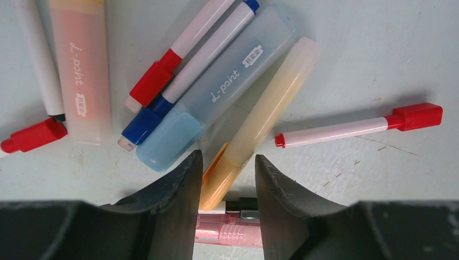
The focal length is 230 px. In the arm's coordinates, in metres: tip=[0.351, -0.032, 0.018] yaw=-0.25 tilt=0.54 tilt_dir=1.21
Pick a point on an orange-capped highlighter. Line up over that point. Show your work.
Orange-capped highlighter: at (236, 151)
Going straight down, the gripper lands at: (228, 158)
Offset right in the picture ≈ 0.004 m
Offset up in the picture ≈ 0.011 m
Picture right, in the arm's axes = (cos(yaw), sin(yaw)) = (cos(-0.25), sin(-0.25)) = (0.969, -0.247)
Picture up, in the arm's axes = (-sin(yaw), cos(yaw)) = (0.247, 0.969)
Move = offset right × picture right + offset up × picture up = 0.004 × (0.969, -0.247) + 0.011 × (0.247, 0.969) = (0.007, 0.010) m
New position = tip + move = (0.351, -0.032) + (0.007, 0.010) = (0.358, -0.022) m
Distance to move = √(0.007² + 0.010²) = 0.012 m
Lined up already (within 0.02 m)? 0.012 < 0.02, so yes
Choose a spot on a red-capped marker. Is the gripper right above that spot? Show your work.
Red-capped marker: at (419, 116)
Going straight down, the gripper lands at: (228, 158)
Offset right in the picture ≈ 0.120 m
Offset up in the picture ≈ 0.028 m
Picture right, in the arm's axes = (cos(yaw), sin(yaw)) = (cos(-0.25), sin(-0.25)) = (0.969, -0.247)
Picture up, in the arm's axes = (-sin(yaw), cos(yaw)) = (0.247, 0.969)
Move = offset right × picture right + offset up × picture up = 0.120 × (0.969, -0.247) + 0.028 × (0.247, 0.969) = (0.123, -0.003) m
New position = tip + move = (0.351, -0.032) + (0.123, -0.003) = (0.474, -0.035) m
Distance to move = √(0.123² + (-0.003)²) = 0.123 m
Lined up (within 0.02 m)? 0.123 ≥ 0.02, so no
